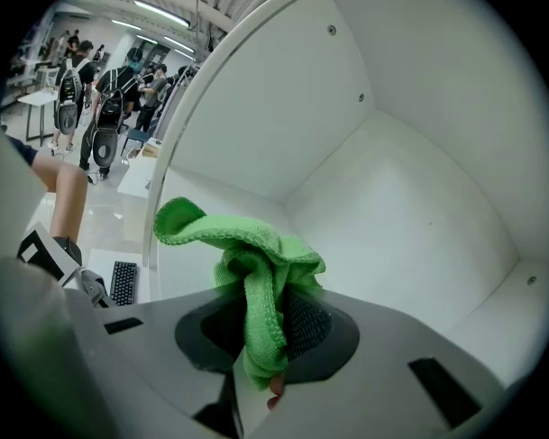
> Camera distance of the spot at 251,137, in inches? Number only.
6.6
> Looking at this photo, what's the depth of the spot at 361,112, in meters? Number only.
0.192
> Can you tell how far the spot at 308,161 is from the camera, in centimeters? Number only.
25.0
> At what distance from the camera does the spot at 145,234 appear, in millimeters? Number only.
211
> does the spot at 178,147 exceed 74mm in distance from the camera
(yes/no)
yes
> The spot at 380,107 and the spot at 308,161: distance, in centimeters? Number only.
18.2
